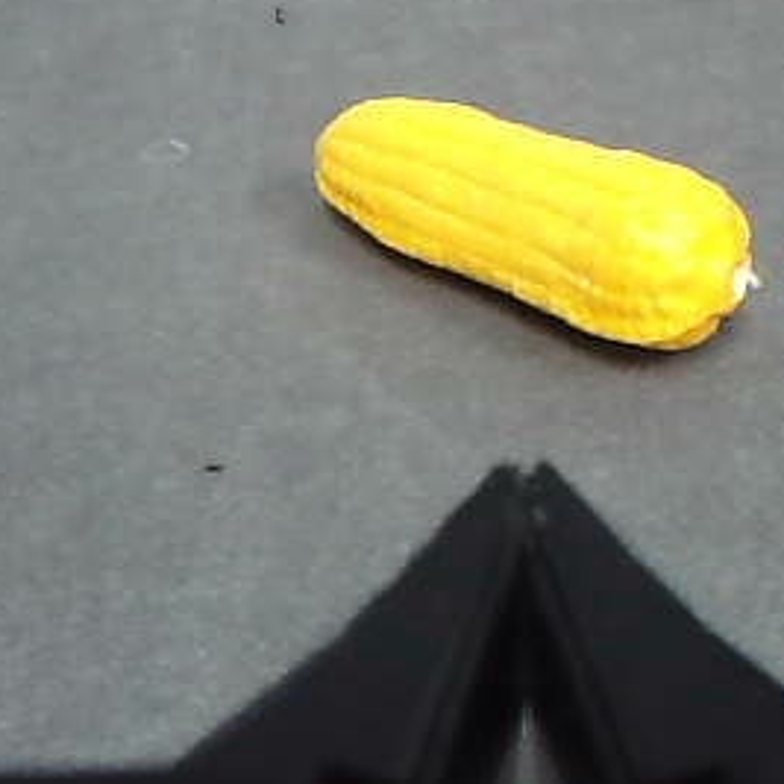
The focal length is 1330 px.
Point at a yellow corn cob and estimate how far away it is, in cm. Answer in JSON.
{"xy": [626, 245], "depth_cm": 30.2}
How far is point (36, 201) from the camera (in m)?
0.397
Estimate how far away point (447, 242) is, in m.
0.335
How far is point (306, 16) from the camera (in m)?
0.498
